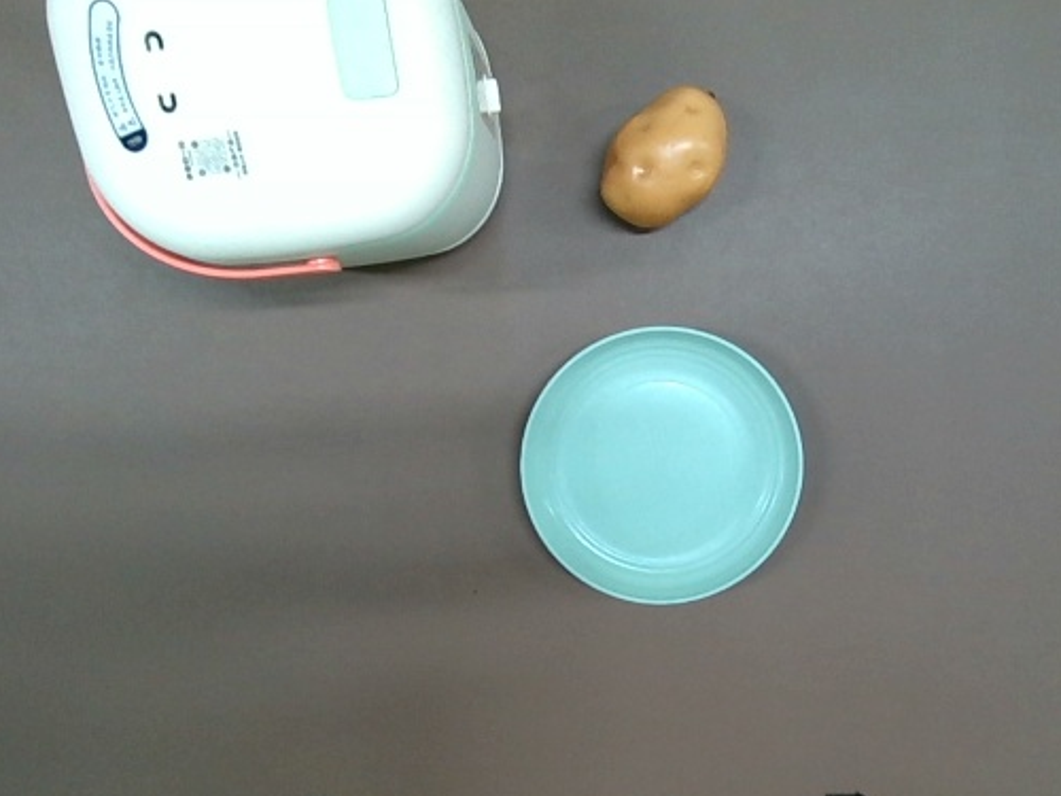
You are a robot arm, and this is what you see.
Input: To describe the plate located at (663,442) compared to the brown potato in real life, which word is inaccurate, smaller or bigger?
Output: smaller
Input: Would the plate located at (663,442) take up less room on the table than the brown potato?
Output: no
